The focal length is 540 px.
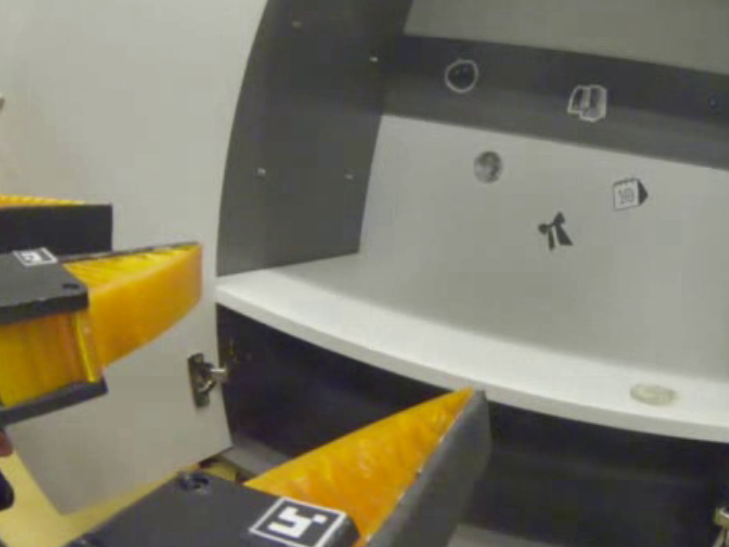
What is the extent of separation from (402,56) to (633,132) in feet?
1.078

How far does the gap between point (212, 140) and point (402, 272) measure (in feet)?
1.106

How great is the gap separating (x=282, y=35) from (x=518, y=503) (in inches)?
22.02

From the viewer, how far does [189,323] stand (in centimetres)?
45.7

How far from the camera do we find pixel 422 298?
67.7cm

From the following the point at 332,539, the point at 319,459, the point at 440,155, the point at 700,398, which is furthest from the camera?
the point at 440,155

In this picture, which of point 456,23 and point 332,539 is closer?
point 332,539

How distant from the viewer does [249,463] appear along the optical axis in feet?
1.657

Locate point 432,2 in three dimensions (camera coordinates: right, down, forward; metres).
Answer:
(0.060, -0.400, 0.609)

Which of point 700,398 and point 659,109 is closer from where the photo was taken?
point 700,398

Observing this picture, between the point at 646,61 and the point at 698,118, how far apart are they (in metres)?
0.098

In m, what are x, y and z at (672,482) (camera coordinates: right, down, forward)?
(0.301, 0.280, 0.464)

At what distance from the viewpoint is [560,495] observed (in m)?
0.471

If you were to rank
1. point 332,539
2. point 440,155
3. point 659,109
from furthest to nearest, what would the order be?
point 440,155, point 659,109, point 332,539

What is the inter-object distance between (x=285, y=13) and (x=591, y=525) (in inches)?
24.49

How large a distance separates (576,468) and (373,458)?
19.28 inches

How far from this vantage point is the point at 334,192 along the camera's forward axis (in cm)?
63.3

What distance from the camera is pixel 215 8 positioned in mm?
380

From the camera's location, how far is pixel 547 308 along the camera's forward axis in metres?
0.588

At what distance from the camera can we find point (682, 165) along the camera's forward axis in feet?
1.551

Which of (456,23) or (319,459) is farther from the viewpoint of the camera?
(456,23)

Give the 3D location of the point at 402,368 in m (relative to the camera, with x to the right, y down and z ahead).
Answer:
(0.024, 0.076, 0.372)

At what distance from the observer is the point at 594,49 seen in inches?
19.85
